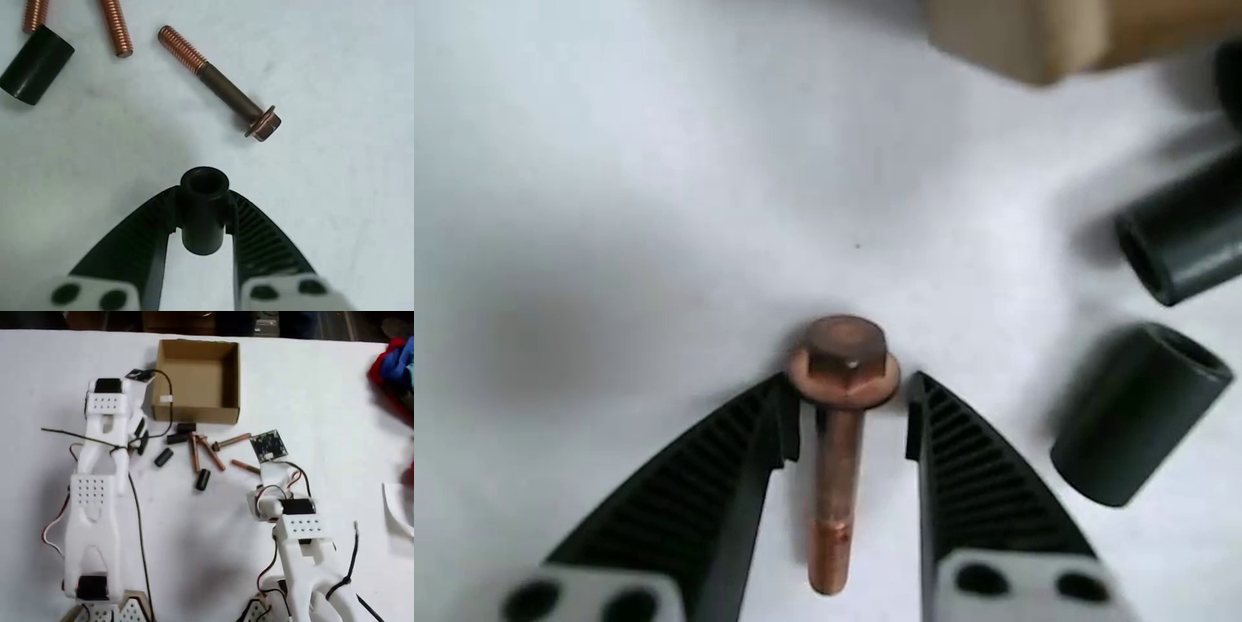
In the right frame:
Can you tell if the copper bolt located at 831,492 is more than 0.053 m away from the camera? Yes
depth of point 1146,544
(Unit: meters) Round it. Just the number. 0.15
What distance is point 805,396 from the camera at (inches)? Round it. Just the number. 4
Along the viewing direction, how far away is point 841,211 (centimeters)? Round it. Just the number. 10
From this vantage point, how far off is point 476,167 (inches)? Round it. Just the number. 4
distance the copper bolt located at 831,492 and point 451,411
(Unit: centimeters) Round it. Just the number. 8
